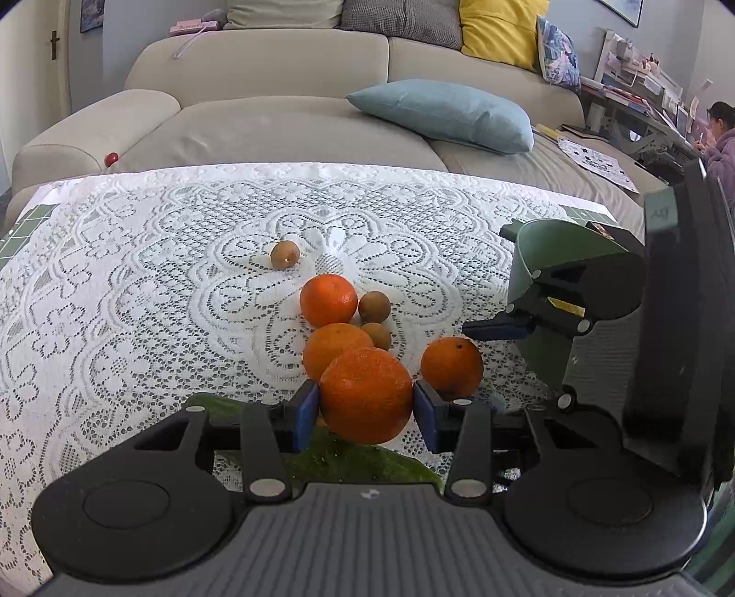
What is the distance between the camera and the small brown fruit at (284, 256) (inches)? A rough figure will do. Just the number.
12
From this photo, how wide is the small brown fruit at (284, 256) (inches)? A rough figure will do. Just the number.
1
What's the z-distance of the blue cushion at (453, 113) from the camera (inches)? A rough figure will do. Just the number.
27
